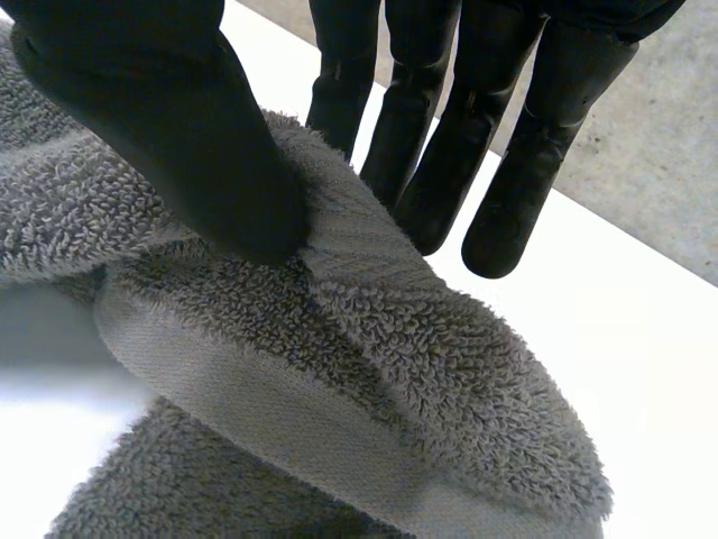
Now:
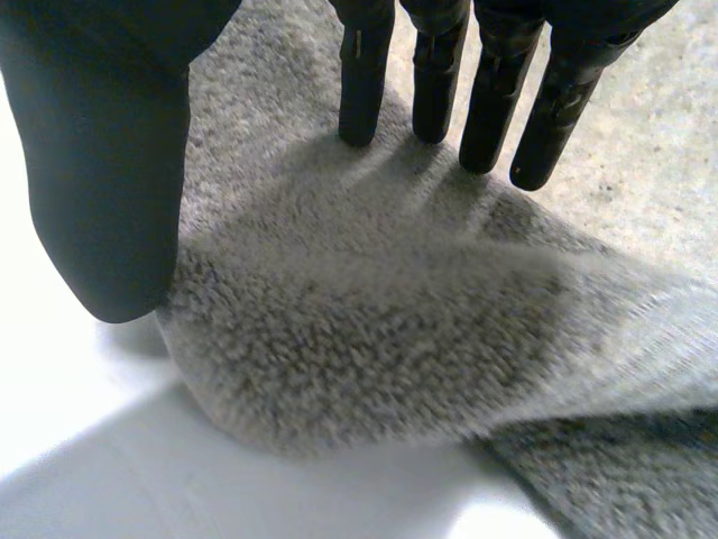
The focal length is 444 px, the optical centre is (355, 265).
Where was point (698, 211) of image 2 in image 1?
[682, 172]
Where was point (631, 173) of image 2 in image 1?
[621, 125]
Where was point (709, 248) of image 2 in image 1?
[687, 212]
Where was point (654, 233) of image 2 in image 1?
[635, 190]
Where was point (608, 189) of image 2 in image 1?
[596, 140]
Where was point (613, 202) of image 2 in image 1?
[598, 155]
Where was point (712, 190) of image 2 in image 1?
[702, 151]
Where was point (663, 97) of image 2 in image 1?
[669, 43]
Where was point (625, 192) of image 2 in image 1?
[612, 145]
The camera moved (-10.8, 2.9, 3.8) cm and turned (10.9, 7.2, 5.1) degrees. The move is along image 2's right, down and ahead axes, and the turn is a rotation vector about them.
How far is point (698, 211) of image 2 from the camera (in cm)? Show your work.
Same point in image 1: (682, 172)
Lens distortion: small
Corrected for the turn = (682, 172) rotated by (-10.9, -7.2, -5.1) degrees = (591, 238)
Shift in x = 591 - 698 = -107 px
Pixels from centre = 591 - 355 = 236 px
Depth = (focal length * move right - pixels from centre * move ahead) / shift = (444 * (-10.8) - 236 * 3.8) / (-107) = (-4795.2 - 896.8) / (-107) = -5692 / (-107) = 53.2 cm
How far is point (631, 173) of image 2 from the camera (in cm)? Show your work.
Same point in image 1: (621, 125)
Lens distortion: small
Corrected for the turn = (621, 125) rotated by (-10.9, -7.2, -5.1) degrees = (533, 201)
Shift in x = 533 - 631 = -98 px
Pixels from centre = 533 - 355 = 178 px
Depth = (focal length * move right - pixels from centre * move ahead) / shift = (444 * (-10.8) - 178 * 3.8) / (-98) = (-4795.2 - 676.4) / (-98) = -5471.6 / (-98) = 55.8 cm
